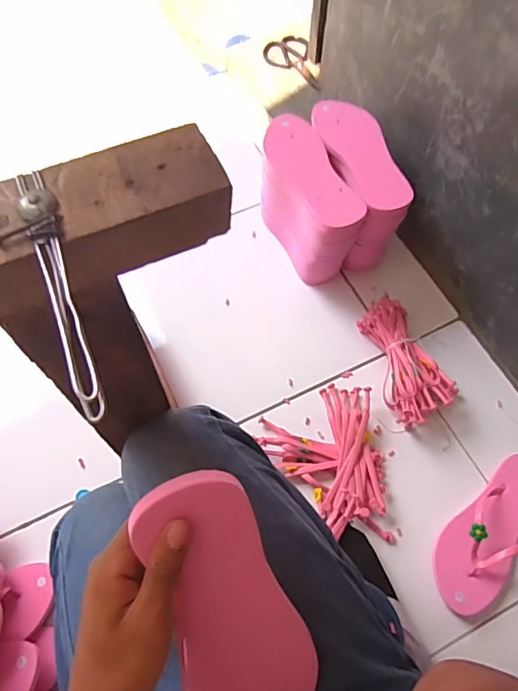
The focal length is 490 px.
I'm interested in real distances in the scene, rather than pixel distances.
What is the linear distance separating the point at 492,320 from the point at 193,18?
1.223m

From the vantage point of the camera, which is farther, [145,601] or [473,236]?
[473,236]

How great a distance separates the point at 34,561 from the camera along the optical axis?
0.680 m

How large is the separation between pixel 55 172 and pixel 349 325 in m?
0.645

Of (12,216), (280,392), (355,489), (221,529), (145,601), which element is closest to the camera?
(12,216)

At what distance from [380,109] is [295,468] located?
0.619m

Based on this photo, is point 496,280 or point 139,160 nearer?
point 139,160

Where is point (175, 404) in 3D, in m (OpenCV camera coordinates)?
(-0.129, 0.091, 0.755)

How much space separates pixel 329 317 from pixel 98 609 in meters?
0.646

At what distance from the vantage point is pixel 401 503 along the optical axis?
719 mm

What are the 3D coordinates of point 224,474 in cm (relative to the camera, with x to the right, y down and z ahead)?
(-2.1, 7.9, 30.1)

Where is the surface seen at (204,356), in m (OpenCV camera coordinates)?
(-0.091, 0.018, 0.815)

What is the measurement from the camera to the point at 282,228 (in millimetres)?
867

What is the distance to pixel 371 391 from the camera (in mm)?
776

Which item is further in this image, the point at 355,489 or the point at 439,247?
the point at 439,247

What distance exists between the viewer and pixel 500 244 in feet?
2.343

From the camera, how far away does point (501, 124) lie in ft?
2.054

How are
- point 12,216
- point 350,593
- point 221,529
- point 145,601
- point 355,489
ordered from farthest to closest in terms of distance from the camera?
point 355,489, point 350,593, point 221,529, point 145,601, point 12,216

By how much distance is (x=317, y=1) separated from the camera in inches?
36.28

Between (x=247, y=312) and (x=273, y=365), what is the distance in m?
0.112

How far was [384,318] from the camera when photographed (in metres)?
0.795

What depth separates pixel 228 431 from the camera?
451mm

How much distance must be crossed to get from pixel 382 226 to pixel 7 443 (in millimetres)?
719
